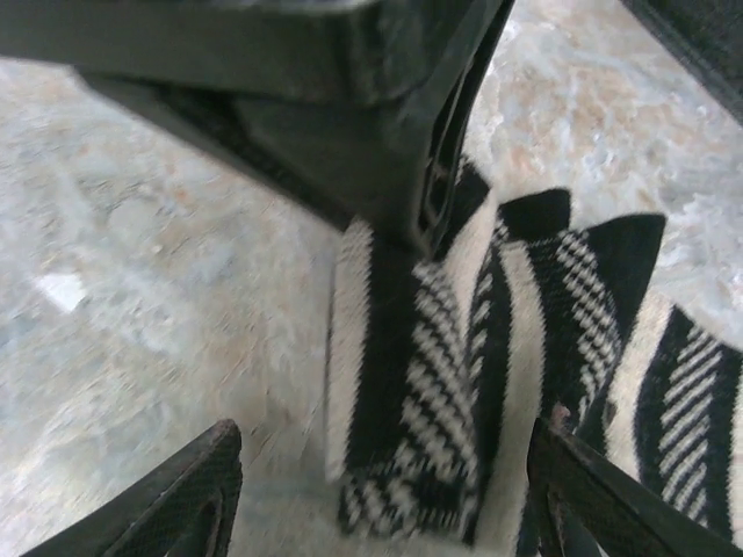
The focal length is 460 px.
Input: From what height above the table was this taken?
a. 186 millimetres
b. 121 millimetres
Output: b
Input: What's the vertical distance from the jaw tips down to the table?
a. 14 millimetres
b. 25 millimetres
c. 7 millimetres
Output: b
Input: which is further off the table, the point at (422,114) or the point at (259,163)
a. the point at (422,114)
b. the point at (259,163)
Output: a
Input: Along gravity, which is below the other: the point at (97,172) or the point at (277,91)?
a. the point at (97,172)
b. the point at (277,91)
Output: a
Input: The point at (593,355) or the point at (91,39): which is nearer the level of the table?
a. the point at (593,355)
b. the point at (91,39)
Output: a
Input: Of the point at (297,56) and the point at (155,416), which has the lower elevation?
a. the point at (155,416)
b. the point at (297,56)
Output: a
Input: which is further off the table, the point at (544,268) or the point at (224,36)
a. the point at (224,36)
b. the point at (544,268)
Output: a
